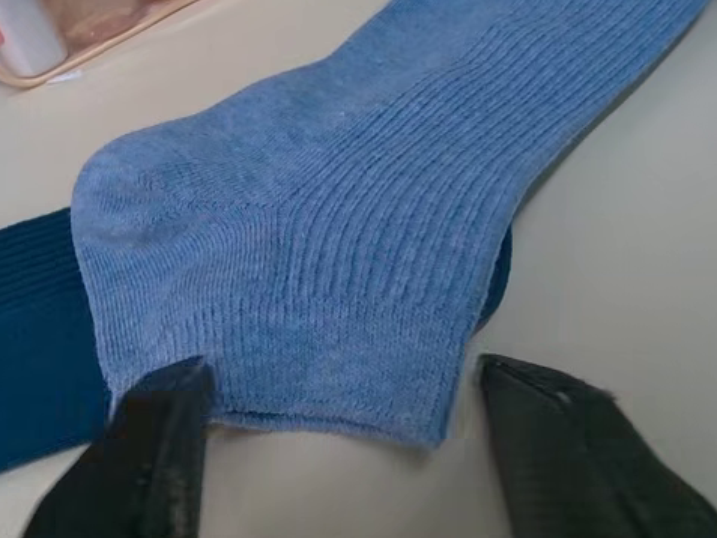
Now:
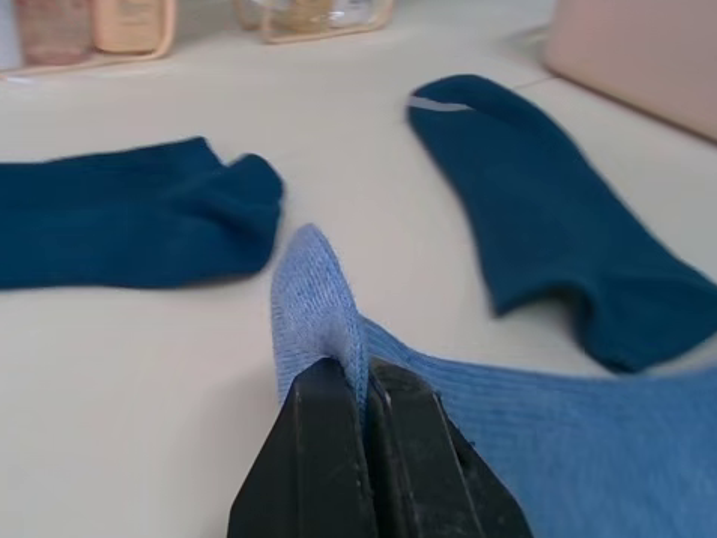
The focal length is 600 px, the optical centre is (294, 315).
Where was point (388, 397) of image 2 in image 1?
on the gripper
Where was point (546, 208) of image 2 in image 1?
out of view
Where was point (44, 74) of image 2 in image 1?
[96, 57]
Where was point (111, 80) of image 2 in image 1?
[179, 35]
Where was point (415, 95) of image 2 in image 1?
out of view
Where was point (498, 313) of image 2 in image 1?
out of view
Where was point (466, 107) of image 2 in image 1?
out of view
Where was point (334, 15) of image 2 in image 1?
out of view
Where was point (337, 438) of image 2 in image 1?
on the gripper
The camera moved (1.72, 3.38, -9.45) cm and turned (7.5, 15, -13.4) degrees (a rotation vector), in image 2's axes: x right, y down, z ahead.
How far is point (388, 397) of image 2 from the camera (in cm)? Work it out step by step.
Match in image 1: it moves with the camera, so can't triangulate
Estimated depth ≈ 7.6 cm
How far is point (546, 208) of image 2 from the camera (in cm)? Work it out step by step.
Match in image 1: out of view, so can't triangulate
Estimated depth ≈ 26.0 cm
